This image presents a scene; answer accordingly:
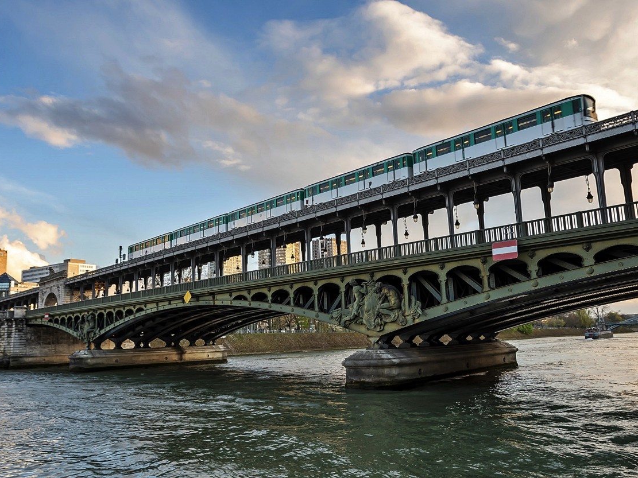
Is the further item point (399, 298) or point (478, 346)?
point (478, 346)

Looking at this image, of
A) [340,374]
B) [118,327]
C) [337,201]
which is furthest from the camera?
[118,327]

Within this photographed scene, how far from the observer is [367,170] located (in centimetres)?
4050

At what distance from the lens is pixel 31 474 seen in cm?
1555

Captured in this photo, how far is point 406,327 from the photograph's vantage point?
32.2 m

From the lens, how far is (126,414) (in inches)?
1060

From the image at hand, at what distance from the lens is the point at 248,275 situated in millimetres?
44285

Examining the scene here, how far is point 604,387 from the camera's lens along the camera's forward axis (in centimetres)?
3322

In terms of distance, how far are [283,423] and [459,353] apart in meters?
21.8

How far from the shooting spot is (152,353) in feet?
208

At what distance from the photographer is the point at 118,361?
61.1 meters

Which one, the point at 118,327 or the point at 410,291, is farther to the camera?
the point at 118,327

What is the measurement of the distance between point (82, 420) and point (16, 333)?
56.5 m

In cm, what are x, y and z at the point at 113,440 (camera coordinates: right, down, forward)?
(-777, 764, 2022)

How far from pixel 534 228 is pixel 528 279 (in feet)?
9.13

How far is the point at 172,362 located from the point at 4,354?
25309mm

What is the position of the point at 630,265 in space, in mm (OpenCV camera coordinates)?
(13041, 1107, 22900)

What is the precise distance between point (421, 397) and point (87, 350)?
149 ft

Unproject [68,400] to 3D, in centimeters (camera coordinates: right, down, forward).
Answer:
(-1564, 1006, 3330)

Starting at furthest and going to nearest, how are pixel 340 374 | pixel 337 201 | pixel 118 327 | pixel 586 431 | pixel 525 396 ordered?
pixel 118 327
pixel 340 374
pixel 337 201
pixel 525 396
pixel 586 431

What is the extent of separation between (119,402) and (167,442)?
13645 millimetres

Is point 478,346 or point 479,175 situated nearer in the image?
point 479,175

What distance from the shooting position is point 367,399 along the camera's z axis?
28910 millimetres
